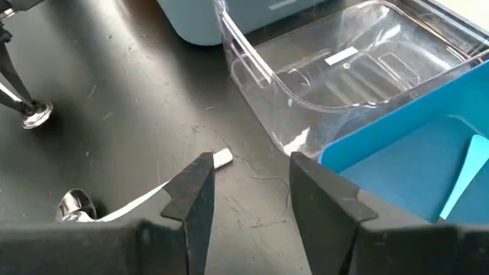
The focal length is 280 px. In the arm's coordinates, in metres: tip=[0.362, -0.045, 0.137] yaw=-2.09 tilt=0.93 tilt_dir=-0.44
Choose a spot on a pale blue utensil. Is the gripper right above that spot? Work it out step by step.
Pale blue utensil: pixel (469, 166)
Going straight down, the gripper lands at: (257, 239)
Offset right in the image: about 0.183 m
Offset up in the image: about 0.054 m
Image right, in the arm's axes = (cos(yaw), sin(yaw)) = (cos(-2.09), sin(-2.09)) = (-0.496, -0.868)
Image up, in the arm's axes = (-sin(yaw), cos(yaw)) = (0.868, -0.496)
Move = offset right * image right + offset up * image up = 0.183 * (-0.496, -0.868) + 0.054 * (0.868, -0.496) = (-0.044, -0.186) m
Target = tip + move = (0.362, -0.045) + (-0.044, -0.186) = (0.318, -0.231) m
Length of the move = sqrt((-0.044)^2 + (-0.186)^2) = 0.191 m
Lined up (within 0.02 m)? 0.191 >= 0.02, so no
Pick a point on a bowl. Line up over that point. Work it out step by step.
Bowl: pixel (36, 116)
Going straight down, the gripper lands at: (257, 239)
Offset right in the image: about -0.226 m
Offset up in the image: about 0.125 m
Image right, in the arm's axes = (cos(yaw), sin(yaw)) = (cos(-2.09), sin(-2.09)) = (-0.496, -0.868)
Image up, in the arm's axes = (-sin(yaw), cos(yaw)) = (0.868, -0.496)
Move = offset right * image right + offset up * image up = -0.226 * (-0.496, -0.868) + 0.125 * (0.868, -0.496) = (0.221, 0.134) m
Target = tip + move = (0.362, -0.045) + (0.221, 0.134) = (0.583, 0.089) m
Length of the move = sqrt(0.221^2 + 0.134^2) = 0.258 m
Lined up already (within 0.02 m)? 0.258 >= 0.02, so no
